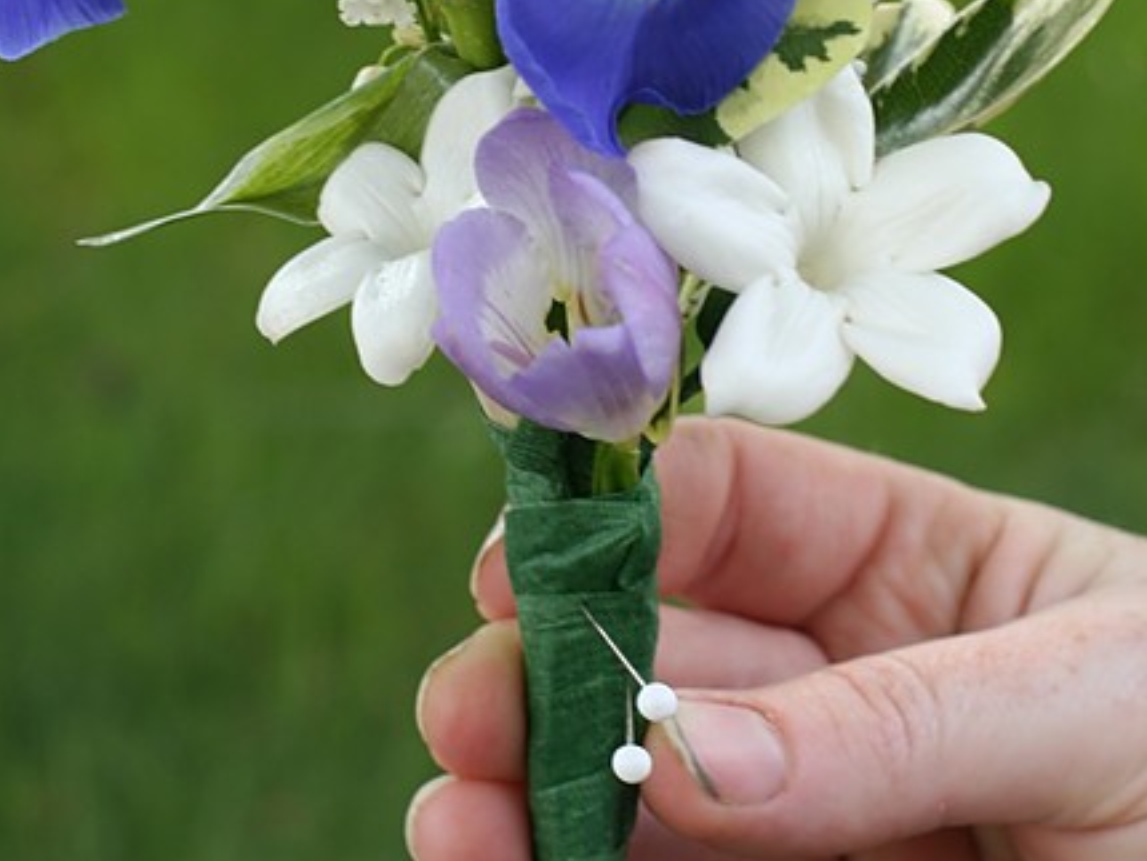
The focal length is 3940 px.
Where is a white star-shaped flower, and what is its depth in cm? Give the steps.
Location: (838, 254)
Opposite edges: (652, 233), (1025, 227)
Apparent size = sqrt((1025 - 652)**2 + (233 - 227)**2) = 373 px
Real size ~ 4.3 cm
Distance from the camera = focal length * real size / apparent size = 3940 * 4.3 / 373 = 45.4 cm
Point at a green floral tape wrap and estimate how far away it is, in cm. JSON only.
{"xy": [580, 673], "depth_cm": 51.1}
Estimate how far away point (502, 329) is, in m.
0.465
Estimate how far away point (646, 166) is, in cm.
45.6
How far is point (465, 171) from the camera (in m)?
0.469
